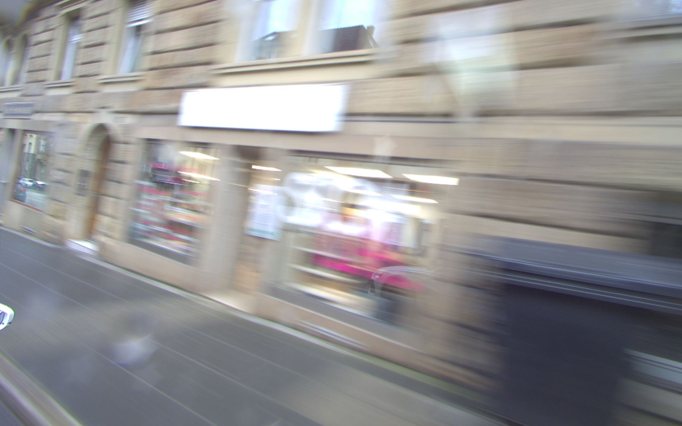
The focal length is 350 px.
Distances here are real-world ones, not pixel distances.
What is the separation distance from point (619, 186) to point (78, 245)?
9618 mm

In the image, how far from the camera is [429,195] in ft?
25.7

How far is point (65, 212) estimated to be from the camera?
810 cm

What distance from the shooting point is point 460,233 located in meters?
3.52

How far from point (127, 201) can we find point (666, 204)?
25.9 feet

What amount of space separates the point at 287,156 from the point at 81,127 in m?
6.37

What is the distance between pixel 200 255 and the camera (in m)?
5.50

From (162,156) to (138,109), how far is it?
958mm

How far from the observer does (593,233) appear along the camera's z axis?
302 centimetres

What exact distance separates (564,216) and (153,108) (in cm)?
688

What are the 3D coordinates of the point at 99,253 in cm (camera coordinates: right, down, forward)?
(-490, 60, 708)

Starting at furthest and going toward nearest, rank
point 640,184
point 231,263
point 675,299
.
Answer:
point 231,263
point 640,184
point 675,299

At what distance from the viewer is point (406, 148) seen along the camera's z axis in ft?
12.9

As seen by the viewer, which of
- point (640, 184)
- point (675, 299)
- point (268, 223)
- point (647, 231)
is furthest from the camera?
point (268, 223)

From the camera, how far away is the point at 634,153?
2.88m

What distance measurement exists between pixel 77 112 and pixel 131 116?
95.2 inches

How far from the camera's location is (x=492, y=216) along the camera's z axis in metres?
3.40

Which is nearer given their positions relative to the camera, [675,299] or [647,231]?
[675,299]

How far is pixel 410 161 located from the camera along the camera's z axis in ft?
12.8

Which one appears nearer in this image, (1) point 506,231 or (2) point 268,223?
(1) point 506,231

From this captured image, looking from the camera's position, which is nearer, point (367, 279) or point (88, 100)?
point (367, 279)

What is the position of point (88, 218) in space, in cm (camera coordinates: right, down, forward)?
(-601, -9, 828)

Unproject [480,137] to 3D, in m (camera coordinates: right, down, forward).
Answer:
(1.40, -0.83, 3.56)
